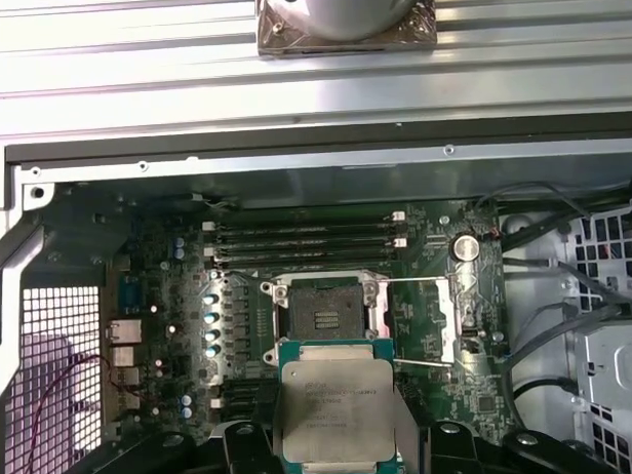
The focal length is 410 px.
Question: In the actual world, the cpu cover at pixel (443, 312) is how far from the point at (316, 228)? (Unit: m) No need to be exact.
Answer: 0.12 metres.

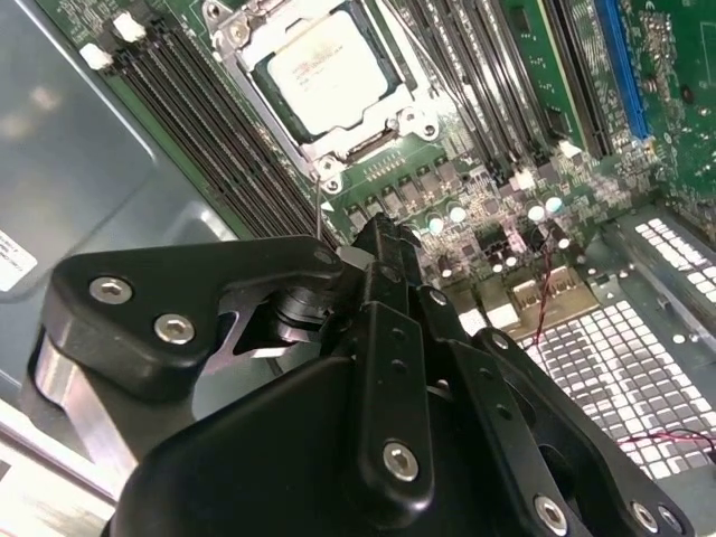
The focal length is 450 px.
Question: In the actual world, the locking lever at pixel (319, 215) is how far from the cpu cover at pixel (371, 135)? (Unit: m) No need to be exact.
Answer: 0.05 metres.

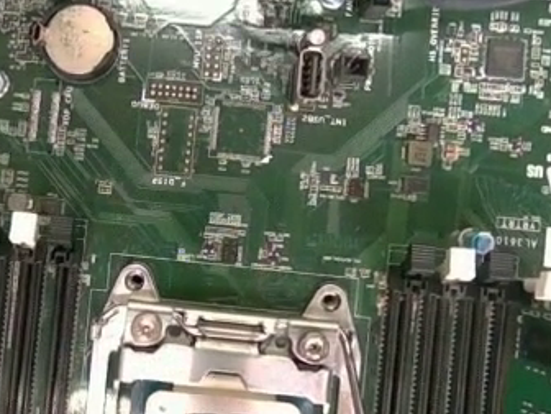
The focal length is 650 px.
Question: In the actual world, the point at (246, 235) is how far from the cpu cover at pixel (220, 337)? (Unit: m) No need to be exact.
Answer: 0.03 metres.

